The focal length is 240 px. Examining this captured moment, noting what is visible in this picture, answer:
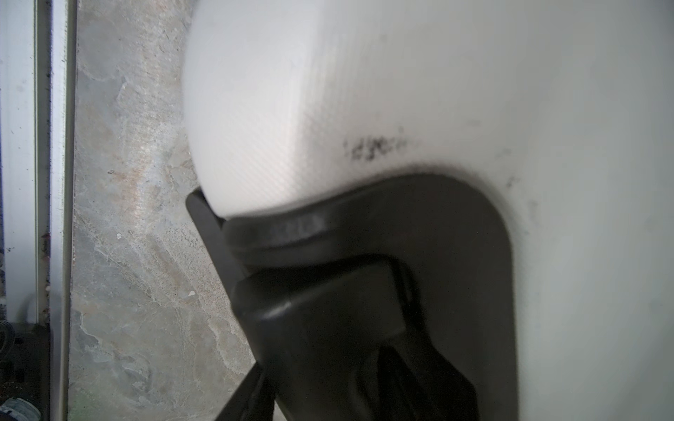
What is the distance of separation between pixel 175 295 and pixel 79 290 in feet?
0.260

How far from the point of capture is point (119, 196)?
0.214 meters

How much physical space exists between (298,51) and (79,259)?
289mm

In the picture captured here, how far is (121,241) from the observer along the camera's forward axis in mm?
222

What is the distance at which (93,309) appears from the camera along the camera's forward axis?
229 mm

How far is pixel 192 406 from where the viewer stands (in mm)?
283

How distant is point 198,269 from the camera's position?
24.8 cm

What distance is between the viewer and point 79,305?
8.84 inches

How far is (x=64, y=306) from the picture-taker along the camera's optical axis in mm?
221

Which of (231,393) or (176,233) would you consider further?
(231,393)

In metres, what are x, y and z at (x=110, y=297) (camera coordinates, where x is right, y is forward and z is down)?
(-0.214, 0.231, 0.070)

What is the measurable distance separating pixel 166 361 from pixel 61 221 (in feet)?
0.539

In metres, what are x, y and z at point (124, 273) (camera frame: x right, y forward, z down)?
(-0.199, 0.229, 0.049)

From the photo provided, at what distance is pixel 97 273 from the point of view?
22.3 cm

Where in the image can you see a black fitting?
(455, 225)

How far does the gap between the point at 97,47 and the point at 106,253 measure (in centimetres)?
16.3

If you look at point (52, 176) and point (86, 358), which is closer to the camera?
point (52, 176)
